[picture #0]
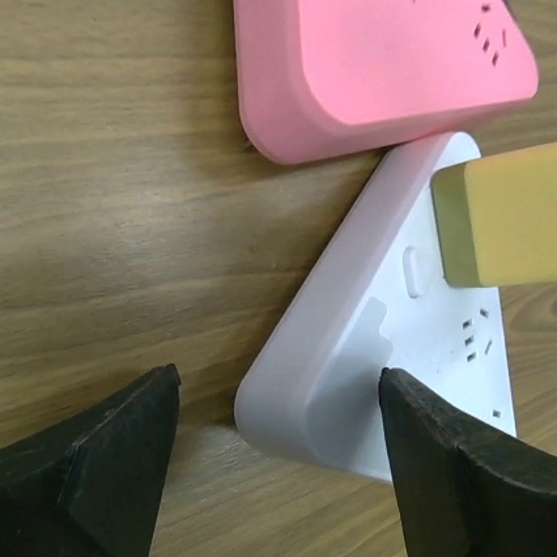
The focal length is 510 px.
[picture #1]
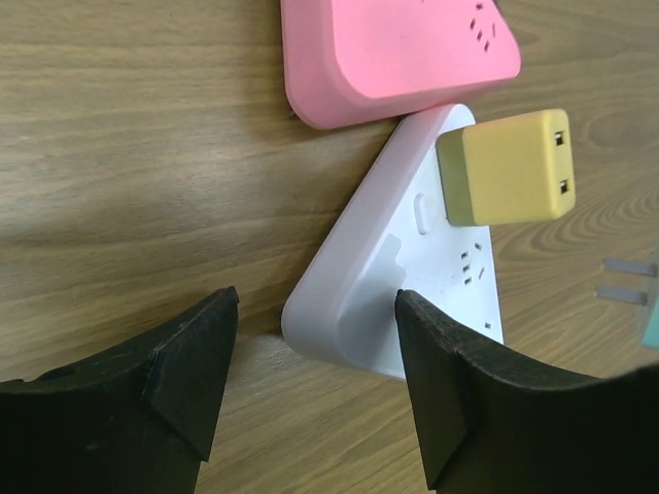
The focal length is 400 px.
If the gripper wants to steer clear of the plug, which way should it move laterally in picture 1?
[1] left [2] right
1
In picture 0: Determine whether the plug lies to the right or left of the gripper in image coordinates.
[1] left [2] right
2
